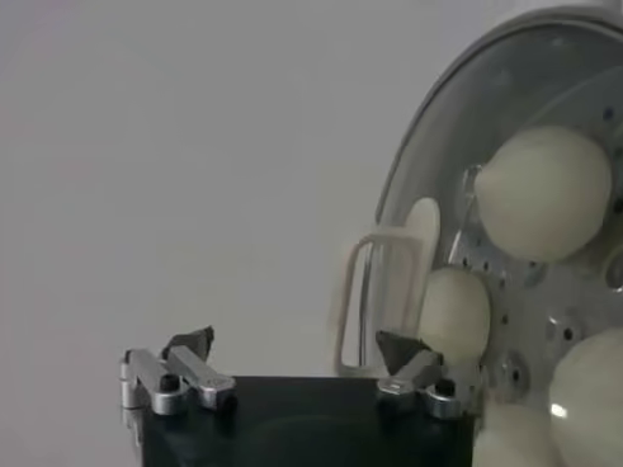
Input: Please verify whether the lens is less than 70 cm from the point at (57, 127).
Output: Yes
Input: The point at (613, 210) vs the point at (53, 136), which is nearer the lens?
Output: The point at (613, 210)
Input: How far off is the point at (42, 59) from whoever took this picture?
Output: Around 48.8 cm
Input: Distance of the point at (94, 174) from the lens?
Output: Around 51.1 cm
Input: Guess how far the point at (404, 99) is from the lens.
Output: Around 56.2 cm
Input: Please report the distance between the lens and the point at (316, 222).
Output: Around 56.2 cm
